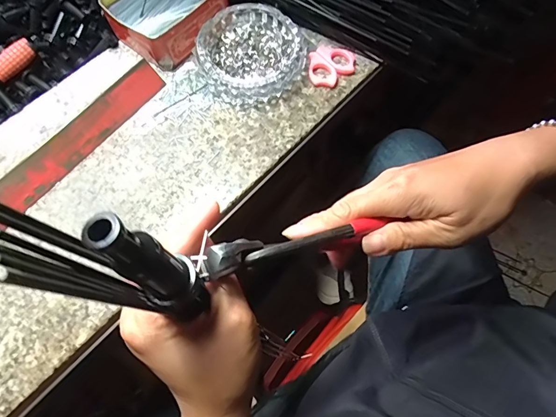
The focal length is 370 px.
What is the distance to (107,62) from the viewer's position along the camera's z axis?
0.45 m

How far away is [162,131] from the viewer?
0.41 m

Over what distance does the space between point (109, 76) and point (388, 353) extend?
1.468 feet

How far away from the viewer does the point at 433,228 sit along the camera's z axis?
0.759 feet

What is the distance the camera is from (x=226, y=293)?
19.8 centimetres

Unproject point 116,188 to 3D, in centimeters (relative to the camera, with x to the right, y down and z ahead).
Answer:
(-16.8, -2.1, 38.3)

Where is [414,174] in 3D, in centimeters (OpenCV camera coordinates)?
(8.5, -2.1, 23.4)

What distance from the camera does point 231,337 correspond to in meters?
0.19

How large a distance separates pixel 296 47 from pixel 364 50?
8.3 centimetres

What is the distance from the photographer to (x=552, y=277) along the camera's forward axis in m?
1.15

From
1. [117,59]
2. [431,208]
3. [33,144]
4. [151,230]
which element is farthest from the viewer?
[117,59]

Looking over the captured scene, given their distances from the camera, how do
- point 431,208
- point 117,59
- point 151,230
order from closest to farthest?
point 431,208
point 151,230
point 117,59

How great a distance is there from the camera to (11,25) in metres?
0.42

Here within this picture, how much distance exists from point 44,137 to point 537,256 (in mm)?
1324

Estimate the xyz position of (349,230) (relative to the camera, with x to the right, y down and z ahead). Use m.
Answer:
(0.043, 0.014, 0.228)

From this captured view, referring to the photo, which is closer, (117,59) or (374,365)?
(374,365)

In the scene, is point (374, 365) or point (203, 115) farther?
point (203, 115)

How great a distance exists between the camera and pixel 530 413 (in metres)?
0.21

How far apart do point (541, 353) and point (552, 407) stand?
3.8 cm

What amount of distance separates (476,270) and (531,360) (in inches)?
9.26

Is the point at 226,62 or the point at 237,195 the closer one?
the point at 237,195

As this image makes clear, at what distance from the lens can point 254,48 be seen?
441 millimetres

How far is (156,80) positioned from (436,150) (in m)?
0.37
